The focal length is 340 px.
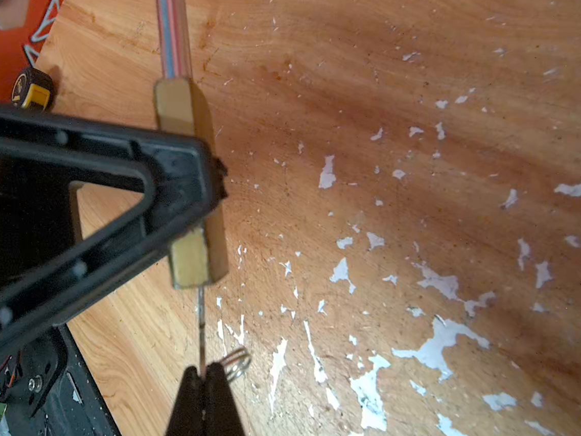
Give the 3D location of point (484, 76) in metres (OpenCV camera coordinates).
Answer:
(0.091, -0.066, 0.193)

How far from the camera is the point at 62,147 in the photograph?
0.202 ft

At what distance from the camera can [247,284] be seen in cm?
22.5

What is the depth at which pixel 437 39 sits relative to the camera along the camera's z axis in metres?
0.20

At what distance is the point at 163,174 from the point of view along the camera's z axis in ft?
0.22

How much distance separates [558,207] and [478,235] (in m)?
0.03

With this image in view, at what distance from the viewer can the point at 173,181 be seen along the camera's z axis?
68 millimetres

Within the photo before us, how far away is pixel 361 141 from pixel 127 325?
216mm

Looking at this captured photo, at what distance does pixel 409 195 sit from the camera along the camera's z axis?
197mm

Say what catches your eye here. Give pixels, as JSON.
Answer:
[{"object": "key", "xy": [201, 324]}]

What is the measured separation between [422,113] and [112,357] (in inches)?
10.67

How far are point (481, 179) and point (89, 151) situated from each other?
176 millimetres

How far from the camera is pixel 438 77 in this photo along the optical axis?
0.658 feet

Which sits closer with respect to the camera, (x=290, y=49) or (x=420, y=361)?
(x=420, y=361)

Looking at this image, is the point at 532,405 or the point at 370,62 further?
the point at 370,62

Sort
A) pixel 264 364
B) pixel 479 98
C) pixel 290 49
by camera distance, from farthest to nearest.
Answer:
pixel 290 49 → pixel 264 364 → pixel 479 98

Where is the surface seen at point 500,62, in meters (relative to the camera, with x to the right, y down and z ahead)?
(0.097, -0.071, 0.191)

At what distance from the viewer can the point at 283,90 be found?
0.778 feet
